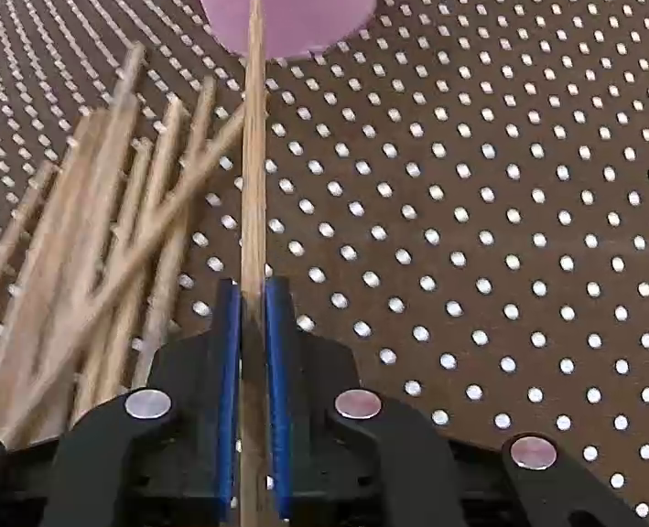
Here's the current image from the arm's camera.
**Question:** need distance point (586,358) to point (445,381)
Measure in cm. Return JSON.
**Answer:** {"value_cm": 4.1}

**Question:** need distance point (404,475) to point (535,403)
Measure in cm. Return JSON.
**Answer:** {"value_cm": 8.9}

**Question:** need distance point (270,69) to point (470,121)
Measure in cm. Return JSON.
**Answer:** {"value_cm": 8.7}

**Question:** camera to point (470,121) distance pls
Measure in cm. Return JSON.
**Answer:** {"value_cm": 19.5}

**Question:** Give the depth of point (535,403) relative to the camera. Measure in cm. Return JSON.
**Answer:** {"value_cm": 14.6}

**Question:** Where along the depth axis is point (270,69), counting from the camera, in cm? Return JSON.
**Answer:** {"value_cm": 22.5}

